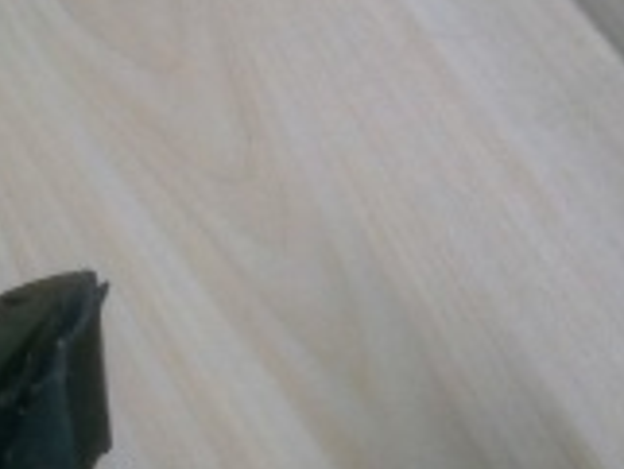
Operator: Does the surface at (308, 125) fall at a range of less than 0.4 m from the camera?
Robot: yes
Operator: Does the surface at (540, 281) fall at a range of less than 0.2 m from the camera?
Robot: yes
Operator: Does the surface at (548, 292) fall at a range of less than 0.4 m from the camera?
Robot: yes
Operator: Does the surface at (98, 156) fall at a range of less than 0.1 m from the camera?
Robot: no
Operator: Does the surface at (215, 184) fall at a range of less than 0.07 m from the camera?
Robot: no
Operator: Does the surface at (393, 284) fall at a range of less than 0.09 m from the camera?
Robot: no
